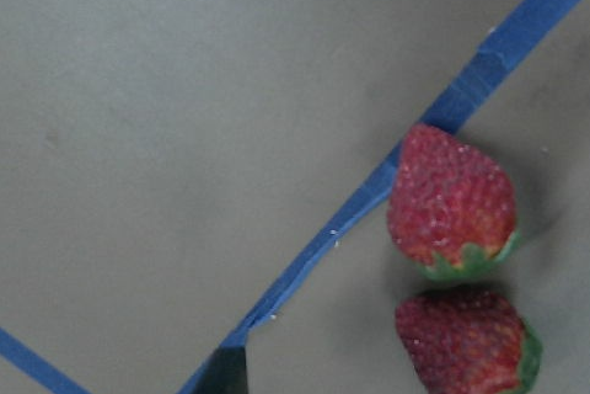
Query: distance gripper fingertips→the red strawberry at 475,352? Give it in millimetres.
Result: 24
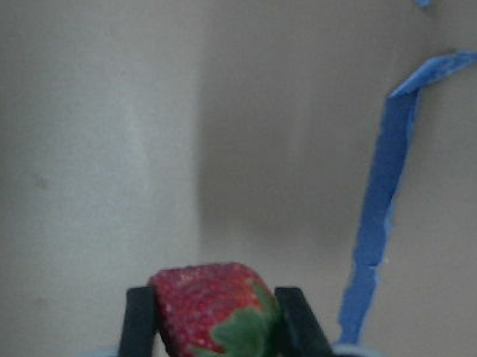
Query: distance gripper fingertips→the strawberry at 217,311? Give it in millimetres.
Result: 28
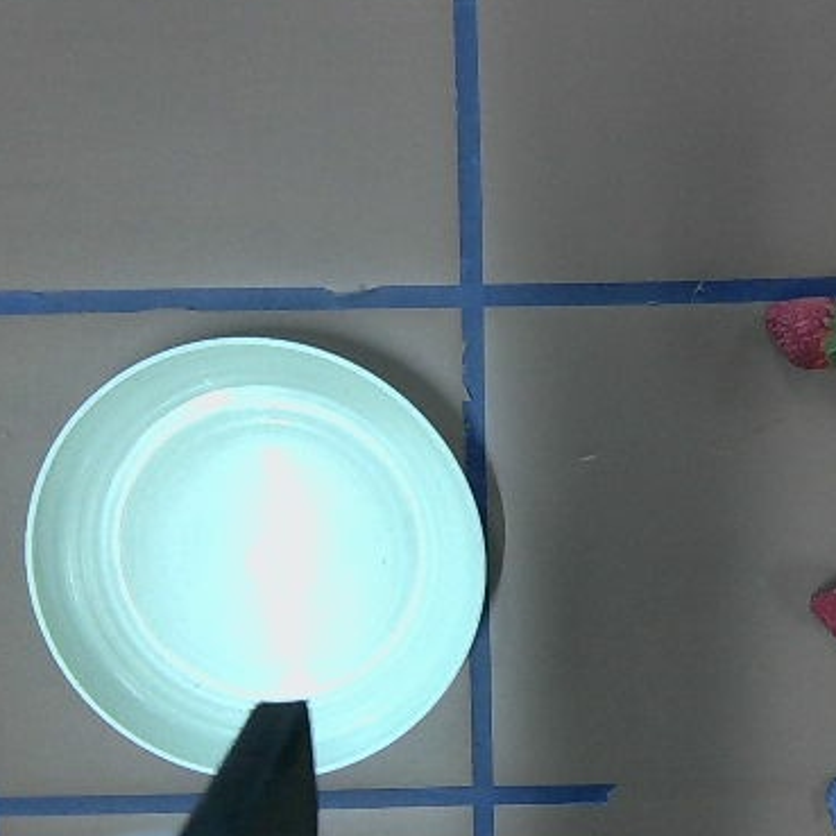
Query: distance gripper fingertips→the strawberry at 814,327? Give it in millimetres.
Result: 309
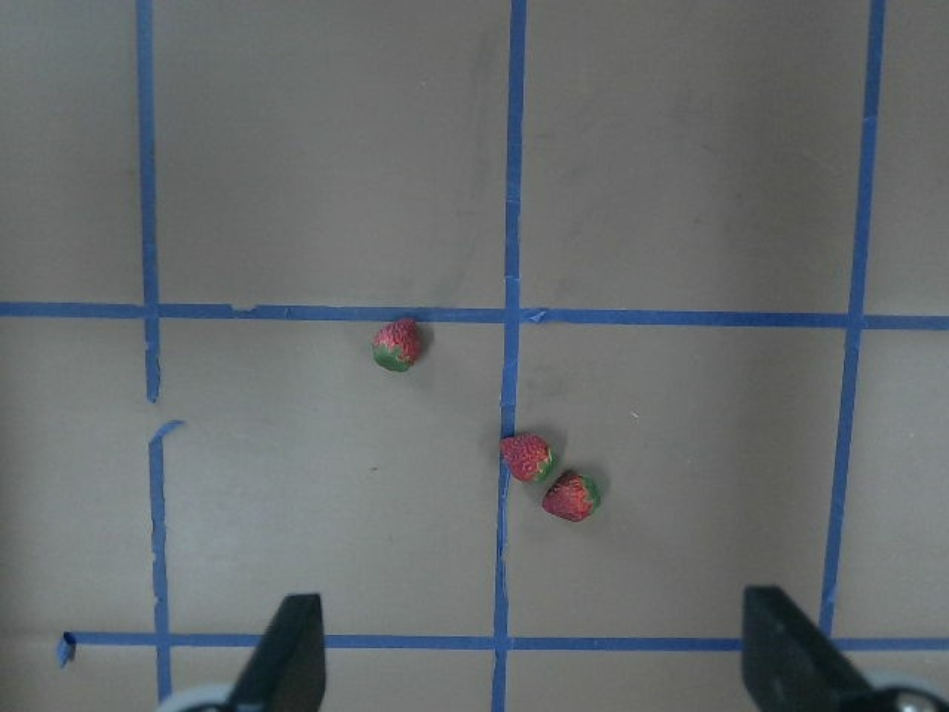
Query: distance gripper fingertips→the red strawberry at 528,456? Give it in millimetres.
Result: 295
